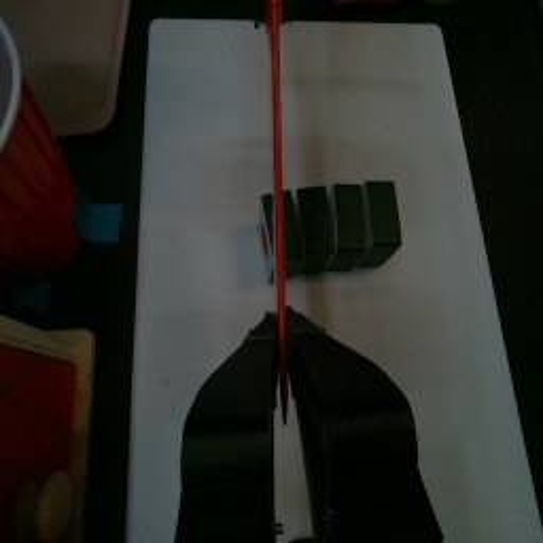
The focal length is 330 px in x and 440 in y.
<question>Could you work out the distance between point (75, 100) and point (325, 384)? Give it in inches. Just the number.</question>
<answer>11.2</answer>
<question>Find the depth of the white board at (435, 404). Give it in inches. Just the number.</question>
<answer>8.2</answer>
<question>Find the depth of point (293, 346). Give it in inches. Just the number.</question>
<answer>4.3</answer>
